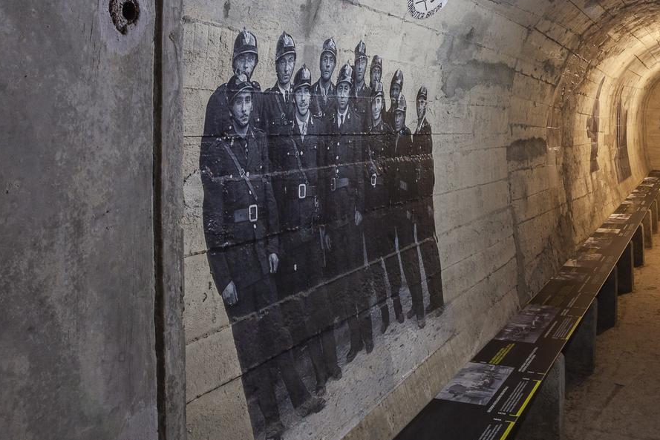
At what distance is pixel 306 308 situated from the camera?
377 cm

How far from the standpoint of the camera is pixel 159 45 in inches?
51.8

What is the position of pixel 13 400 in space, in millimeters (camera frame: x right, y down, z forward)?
(-454, 256, 1167)

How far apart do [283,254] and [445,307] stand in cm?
209

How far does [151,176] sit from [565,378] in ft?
19.7

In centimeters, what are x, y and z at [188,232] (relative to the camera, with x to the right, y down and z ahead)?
(-56, 4, 302)

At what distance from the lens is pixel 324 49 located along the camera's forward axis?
3.75 metres

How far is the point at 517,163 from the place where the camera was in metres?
7.34

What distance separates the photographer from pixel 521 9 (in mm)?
5963

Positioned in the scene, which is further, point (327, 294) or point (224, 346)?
point (327, 294)

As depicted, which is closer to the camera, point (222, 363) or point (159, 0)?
point (159, 0)

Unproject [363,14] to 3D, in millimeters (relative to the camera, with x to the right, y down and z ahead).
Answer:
(199, -1210, 3996)

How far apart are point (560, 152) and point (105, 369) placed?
893cm

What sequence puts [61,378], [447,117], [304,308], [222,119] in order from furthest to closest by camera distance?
[447,117], [304,308], [222,119], [61,378]

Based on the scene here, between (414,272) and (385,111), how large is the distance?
1.17m

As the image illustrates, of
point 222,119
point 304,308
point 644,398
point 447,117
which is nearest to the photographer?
point 222,119

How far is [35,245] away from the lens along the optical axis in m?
1.17

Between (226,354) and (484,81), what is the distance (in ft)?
12.5

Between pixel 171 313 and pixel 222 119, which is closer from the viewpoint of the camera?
pixel 171 313

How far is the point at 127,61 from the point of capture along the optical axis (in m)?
1.26

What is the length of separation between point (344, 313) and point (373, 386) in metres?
0.55

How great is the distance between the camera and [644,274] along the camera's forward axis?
11438 mm

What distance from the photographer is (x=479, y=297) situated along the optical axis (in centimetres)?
593
